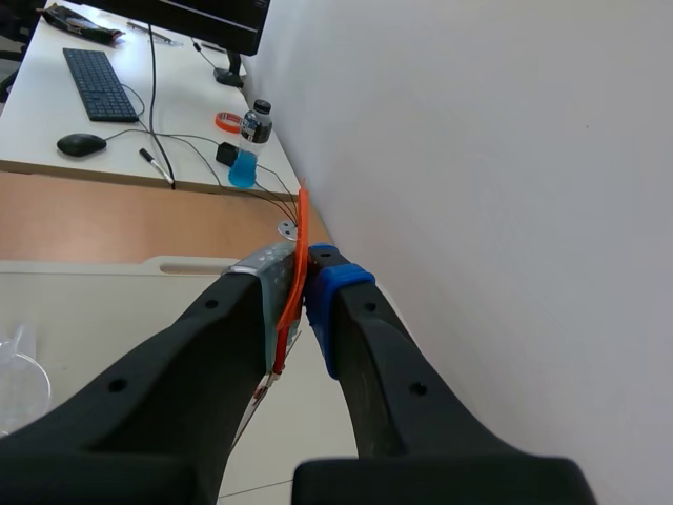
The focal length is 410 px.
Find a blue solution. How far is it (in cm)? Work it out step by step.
Position in the image: (244, 168)
Edge pixels: (241, 187), (243, 151)
Size in pixels = √((243 − 241)² + (187 − 151)²) = 36 px
Real size ≈ 9.1 cm
Distance = focal length × real size / size in pixels = 410 × 9.1 / 36 = 103.6 cm
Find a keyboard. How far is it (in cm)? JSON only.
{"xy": [97, 81], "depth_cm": 110.4}
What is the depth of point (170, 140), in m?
1.056
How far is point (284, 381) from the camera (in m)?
0.446
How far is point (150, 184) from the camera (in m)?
0.930
